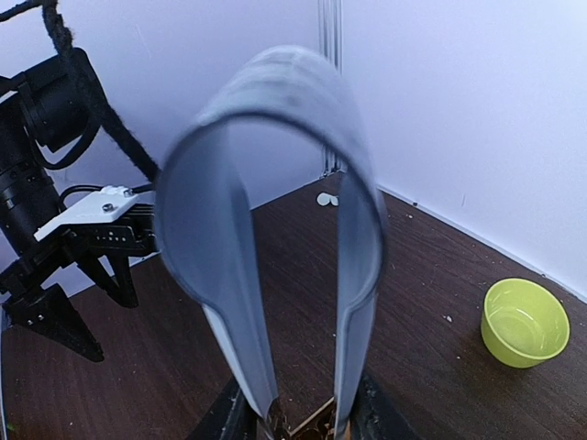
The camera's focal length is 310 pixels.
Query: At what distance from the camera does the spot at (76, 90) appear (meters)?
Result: About 0.167 meters.
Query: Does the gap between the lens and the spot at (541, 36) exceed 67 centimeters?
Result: no
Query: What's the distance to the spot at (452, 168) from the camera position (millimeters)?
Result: Somewhere near 469 millimeters.
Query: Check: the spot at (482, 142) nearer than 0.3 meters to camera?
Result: no
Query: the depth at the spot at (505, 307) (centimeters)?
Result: 30.9 centimeters.
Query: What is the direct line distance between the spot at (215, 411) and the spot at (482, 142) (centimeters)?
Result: Somewhere around 48.5 centimeters.
